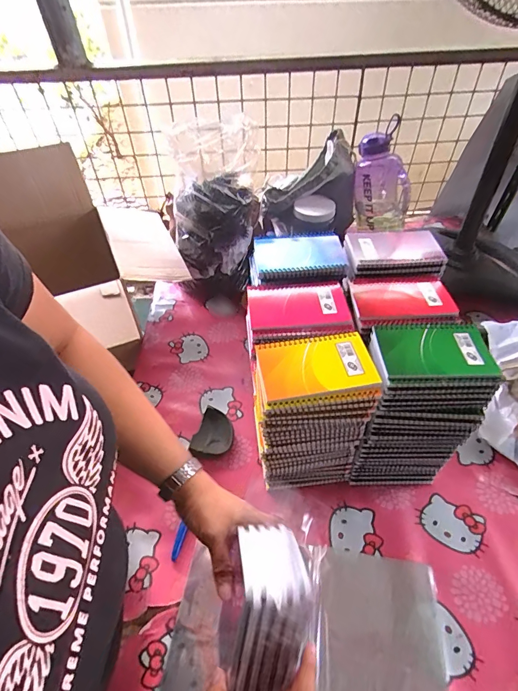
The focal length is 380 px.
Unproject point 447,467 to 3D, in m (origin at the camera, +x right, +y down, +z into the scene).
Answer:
(0.301, 0.195, 0.600)

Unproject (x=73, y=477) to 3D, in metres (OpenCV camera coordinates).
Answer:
(-0.115, 0.082, 0.234)

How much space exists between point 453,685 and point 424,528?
17.2 centimetres

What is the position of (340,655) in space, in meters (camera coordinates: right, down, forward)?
(0.100, 0.378, 0.458)

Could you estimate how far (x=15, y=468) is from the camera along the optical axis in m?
0.201

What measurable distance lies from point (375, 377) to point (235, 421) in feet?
1.034

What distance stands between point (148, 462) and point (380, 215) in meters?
0.865

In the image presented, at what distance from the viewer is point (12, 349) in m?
0.226

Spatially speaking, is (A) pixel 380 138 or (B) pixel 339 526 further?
(A) pixel 380 138

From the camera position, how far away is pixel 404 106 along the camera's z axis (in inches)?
34.91

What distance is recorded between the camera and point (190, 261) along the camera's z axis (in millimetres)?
810

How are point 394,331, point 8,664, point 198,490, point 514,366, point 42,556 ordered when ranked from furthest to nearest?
point 514,366 > point 394,331 > point 198,490 > point 42,556 > point 8,664

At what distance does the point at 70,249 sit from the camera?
865 mm

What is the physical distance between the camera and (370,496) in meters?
0.580

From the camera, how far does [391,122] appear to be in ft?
2.941

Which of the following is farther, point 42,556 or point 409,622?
point 409,622

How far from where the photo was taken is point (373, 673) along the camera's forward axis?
0.444 m

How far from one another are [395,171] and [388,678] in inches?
37.36

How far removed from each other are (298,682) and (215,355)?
1.778 ft

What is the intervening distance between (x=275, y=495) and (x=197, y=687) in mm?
242

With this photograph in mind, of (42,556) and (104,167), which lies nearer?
(42,556)

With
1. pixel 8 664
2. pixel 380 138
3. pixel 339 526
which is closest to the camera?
pixel 8 664

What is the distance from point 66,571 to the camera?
21.0 cm
